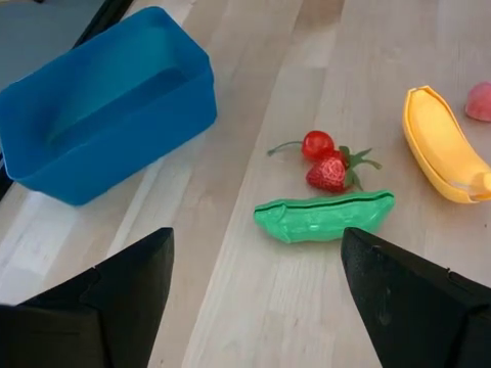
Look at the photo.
Spin the picture half a turn in its own plane. Which side of the small strawberry @ <331, 177> is the banana on then, right or left? Format: JSON
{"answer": "left"}
Putting the banana into the spot the green pea pod currently occupies means moving it which way in the image, right or left? Format: JSON
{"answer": "left"}
Taking leftward in the camera view as positive, is the sideways position of the small strawberry @ <331, 177> minus that of the gripper negative or positive? Format: JSON
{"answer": "negative"}
